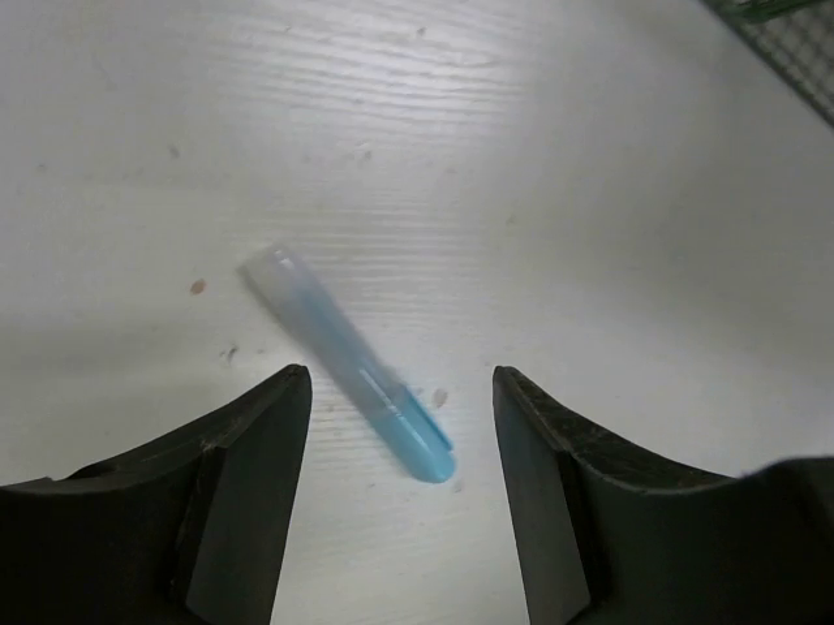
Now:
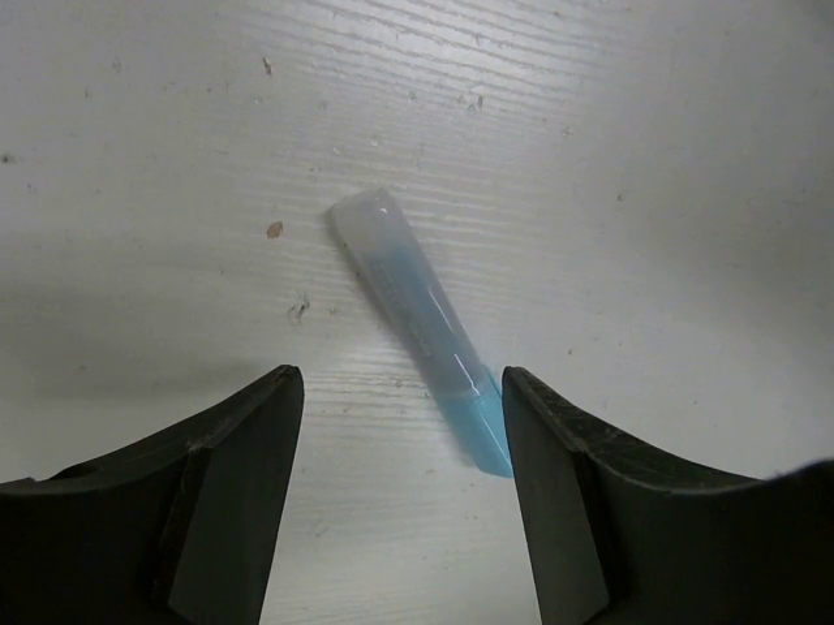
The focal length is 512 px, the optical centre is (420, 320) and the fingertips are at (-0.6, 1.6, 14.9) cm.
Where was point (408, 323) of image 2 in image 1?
[325, 355]
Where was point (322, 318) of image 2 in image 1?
[251, 358]
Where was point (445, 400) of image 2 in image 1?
[375, 419]
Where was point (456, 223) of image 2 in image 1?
[362, 262]
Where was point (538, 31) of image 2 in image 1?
[412, 90]
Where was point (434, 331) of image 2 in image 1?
[352, 359]
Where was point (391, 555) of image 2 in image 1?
[348, 567]
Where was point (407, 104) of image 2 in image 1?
[302, 166]
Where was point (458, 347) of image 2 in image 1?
[376, 370]
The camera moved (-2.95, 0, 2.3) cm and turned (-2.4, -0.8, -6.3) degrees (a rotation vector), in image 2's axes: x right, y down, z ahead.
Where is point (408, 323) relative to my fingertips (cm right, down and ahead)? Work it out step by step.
Match in image 1: (325, 355)
Lens distortion: small
With the camera's turn undone = (325, 355) rotated by (2.4, 0.8, 6.3) degrees = (330, 323)
Parallax in x = 330 − 408 = -78 px
Pixels from centre = 330 − 420 = -90 px
Depth = (focal length × move right − pixels from centre × move ahead) ÷ parallax = (512 × (-2.95) − (-90) × 2.3) ÷ (-78) = (-1510.4 − (-207)) ÷ (-78) = -1303.4 ÷ (-78) = 16.7 cm
Right of the camera = (x − centre x) × depth ÷ focal length = (408 − 420) × 16.7 ÷ 512 = -0.4 cm
Down from the camera = (y − centre y) × depth ÷ focal length = (323 − 320) × 16.7 ÷ 512 = 0.1 cm
Offset = (right, down, depth) − fingertips = (-0.4, 0.1, 16.7) − (-0.6, 1.6, 14.9) = (0.2, -1.5, 1.8) cm
Between the fingers? no
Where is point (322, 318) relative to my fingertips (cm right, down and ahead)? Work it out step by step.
Match in image 1: (251, 358)
Lens distortion: small
With the camera's turn undone = (251, 358) rotated by (2.4, 0.8, 6.3) degrees = (257, 318)
Parallax in x = 257 − 322 = -65 px
Pixels from centre = 257 − 420 = -163 px
Depth = (focal length × move right − pixels from centre × move ahead) ÷ parallax = (512 × (-2.95) − (-163) × 2.3) ÷ (-65) = (-1510.4 − (-374.9)) ÷ (-65) = -1135.5 ÷ (-65) = 17.5 cm
Right of the camera = (x − centre x) × depth ÷ focal length = (322 − 420) × 17.5 ÷ 512 = -3.3 cm
Down from the camera = (y − centre y) × depth ÷ focal length = (318 − 320) × 17.5 ÷ 512 = -0.1 cm
Offset = (right, down, depth) − fingertips = (-3.3, -0.1, 17.5) − (-0.6, 1.6, 14.9) = (-2.7, -1.7, 2.6) cm
Between the fingers? no
